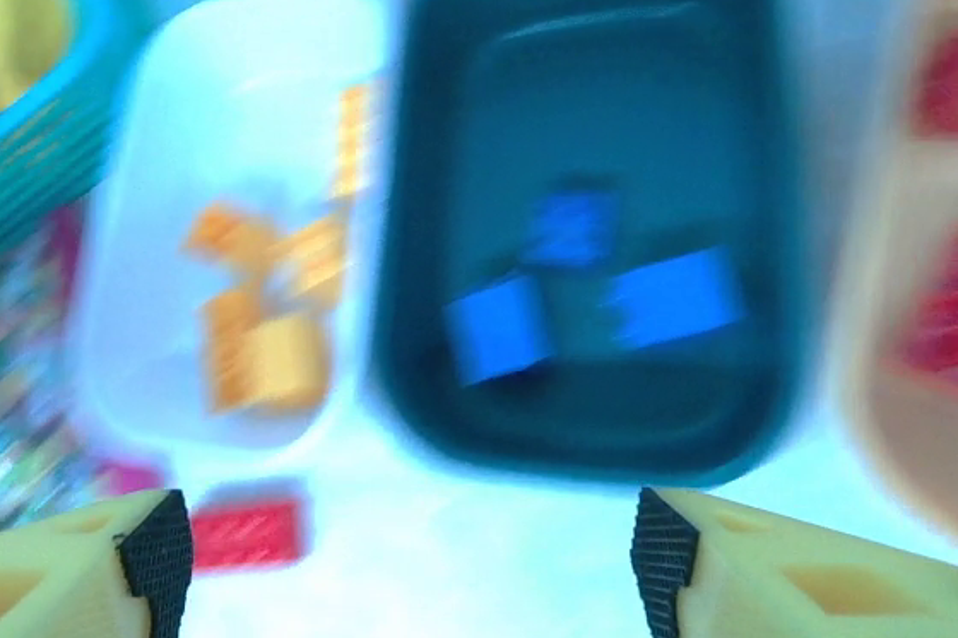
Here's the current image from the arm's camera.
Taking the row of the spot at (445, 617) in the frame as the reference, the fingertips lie above it.
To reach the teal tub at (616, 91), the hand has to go right.
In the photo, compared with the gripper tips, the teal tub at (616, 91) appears higher.
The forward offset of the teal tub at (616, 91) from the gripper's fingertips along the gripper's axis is 27.4 cm.
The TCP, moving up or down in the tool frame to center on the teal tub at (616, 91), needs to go 0.6 cm up.
